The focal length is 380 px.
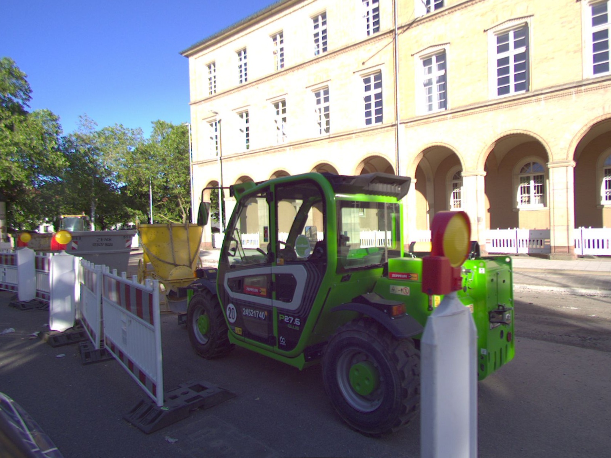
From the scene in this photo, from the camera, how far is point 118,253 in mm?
12593

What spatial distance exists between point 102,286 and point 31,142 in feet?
89.8

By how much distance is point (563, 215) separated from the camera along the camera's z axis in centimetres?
1300

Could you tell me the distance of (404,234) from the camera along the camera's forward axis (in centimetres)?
348

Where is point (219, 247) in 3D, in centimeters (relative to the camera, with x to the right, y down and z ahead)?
(-90, 19, 407)

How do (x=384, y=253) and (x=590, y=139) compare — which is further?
(x=590, y=139)

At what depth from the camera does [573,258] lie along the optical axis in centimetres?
1274

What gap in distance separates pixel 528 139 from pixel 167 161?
126 ft

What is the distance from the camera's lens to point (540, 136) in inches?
527

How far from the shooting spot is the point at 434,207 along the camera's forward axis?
4.47 ft

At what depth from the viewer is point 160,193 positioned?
4871 cm

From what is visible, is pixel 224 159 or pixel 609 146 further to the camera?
pixel 224 159

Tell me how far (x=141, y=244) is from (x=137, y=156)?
40.9 metres

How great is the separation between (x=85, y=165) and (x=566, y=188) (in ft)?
125

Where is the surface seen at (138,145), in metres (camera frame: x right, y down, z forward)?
(-18.16, -8.84, 42.43)

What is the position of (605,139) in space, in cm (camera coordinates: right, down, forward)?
(1186, -343, 1456)

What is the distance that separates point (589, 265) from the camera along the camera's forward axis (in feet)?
37.0

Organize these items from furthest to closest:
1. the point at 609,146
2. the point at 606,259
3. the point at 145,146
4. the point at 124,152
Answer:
the point at 145,146
the point at 124,152
the point at 609,146
the point at 606,259

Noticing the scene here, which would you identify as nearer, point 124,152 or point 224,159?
point 224,159

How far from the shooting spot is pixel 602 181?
14.7 metres

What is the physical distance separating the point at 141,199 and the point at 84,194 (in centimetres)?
1784

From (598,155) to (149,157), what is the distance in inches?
1704

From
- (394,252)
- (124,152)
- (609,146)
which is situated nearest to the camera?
(394,252)
